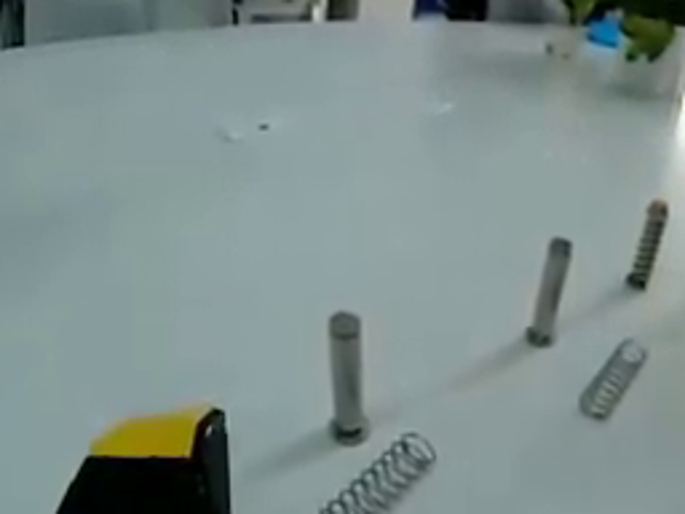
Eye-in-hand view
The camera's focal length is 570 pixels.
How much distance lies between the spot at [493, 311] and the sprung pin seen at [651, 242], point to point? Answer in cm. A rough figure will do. Approximately 10cm.
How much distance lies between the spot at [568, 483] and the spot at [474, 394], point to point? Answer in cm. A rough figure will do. Approximately 6cm.
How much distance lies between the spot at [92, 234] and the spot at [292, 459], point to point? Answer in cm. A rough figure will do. Approximately 22cm.
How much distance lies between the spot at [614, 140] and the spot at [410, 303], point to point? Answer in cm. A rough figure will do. Approximately 41cm.
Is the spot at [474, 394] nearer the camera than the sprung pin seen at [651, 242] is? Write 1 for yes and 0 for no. 1
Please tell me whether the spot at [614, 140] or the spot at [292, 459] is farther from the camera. The farther one is the spot at [614, 140].
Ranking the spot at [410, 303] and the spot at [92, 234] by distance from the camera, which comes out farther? The spot at [92, 234] is the farther one.
